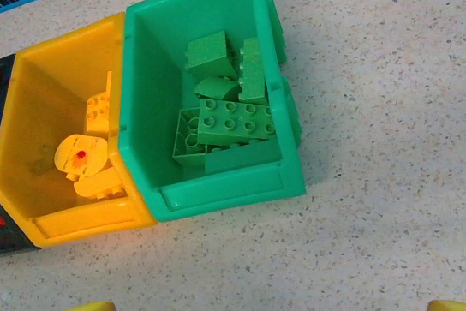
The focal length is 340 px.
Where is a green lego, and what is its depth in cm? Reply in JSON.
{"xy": [227, 122], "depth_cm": 26.3}
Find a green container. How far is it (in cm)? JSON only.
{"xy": [185, 14], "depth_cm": 28.5}
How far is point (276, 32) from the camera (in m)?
0.277
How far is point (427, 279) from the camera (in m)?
0.223
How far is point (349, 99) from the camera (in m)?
0.284
